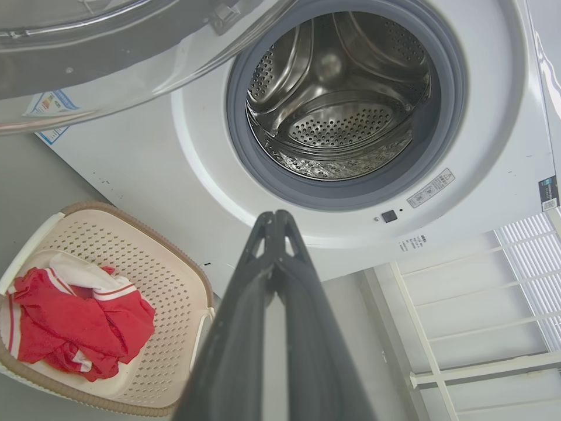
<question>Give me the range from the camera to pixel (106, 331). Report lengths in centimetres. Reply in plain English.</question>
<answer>Pixel (106, 331) lies at roughly 41.8 centimetres from the camera.</answer>
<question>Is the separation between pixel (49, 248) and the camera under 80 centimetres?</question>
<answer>yes</answer>
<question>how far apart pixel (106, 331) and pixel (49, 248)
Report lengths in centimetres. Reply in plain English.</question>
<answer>The Euclidean distance from pixel (106, 331) to pixel (49, 248) measures 16.1 centimetres.</answer>
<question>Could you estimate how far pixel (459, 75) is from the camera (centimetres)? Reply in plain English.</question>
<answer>Along the camera's viewing axis, pixel (459, 75) is 36.5 centimetres out.</answer>
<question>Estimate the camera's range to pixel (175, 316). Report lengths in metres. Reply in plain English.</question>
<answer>Seen from the camera, pixel (175, 316) lies at a depth of 0.544 metres.</answer>
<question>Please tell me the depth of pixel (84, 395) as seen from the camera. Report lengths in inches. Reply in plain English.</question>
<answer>Seen from the camera, pixel (84, 395) lies at a depth of 12.4 inches.</answer>
